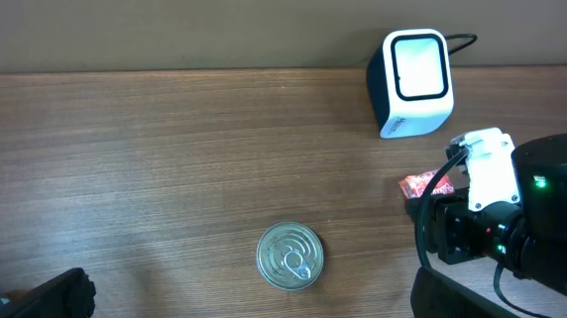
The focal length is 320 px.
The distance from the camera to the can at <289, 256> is 36.0 cm.
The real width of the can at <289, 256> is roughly 7.4 cm.
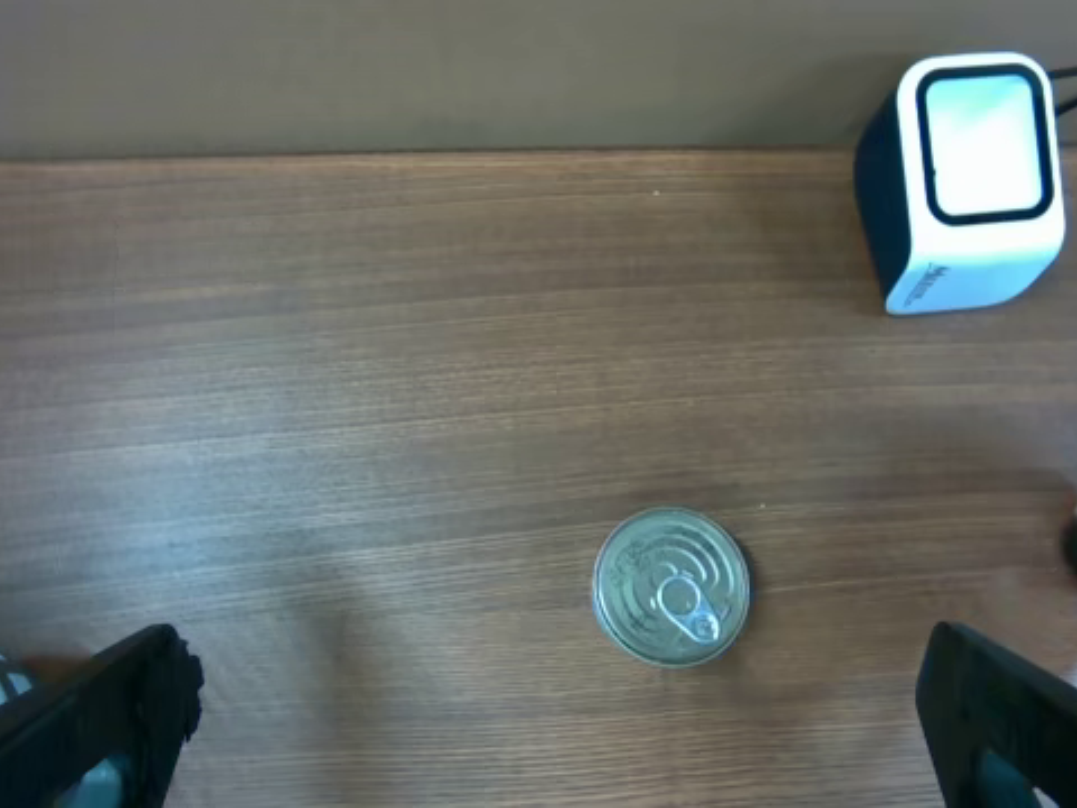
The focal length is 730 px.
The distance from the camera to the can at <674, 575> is 35.1 cm.
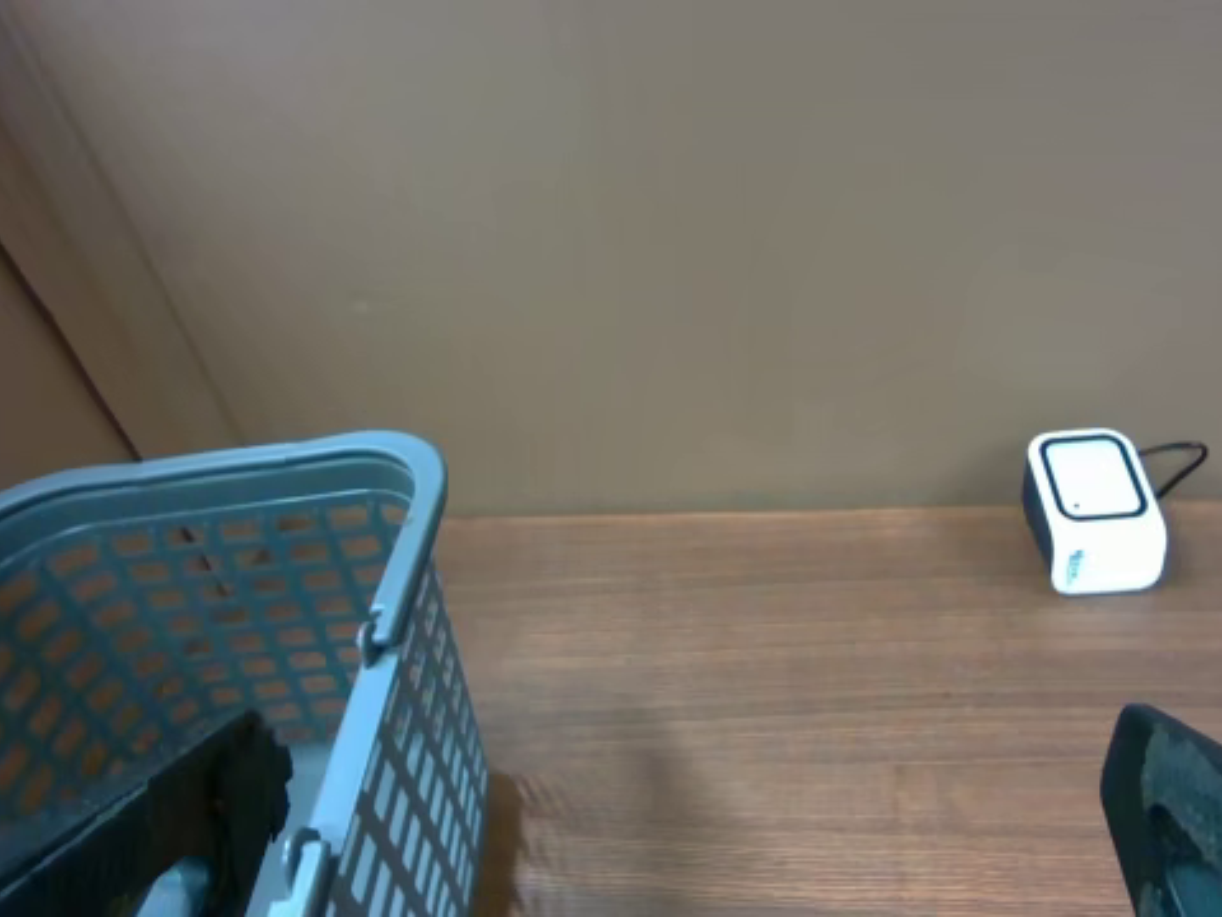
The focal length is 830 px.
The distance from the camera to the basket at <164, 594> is 53.2 cm.
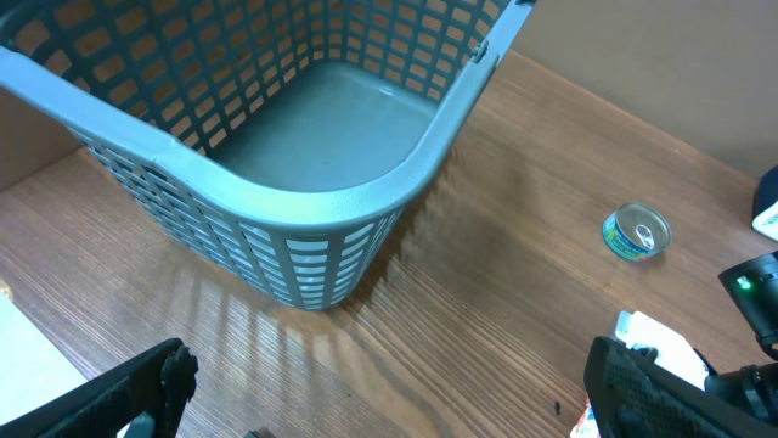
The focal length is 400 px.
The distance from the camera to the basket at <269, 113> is 52.1 cm.
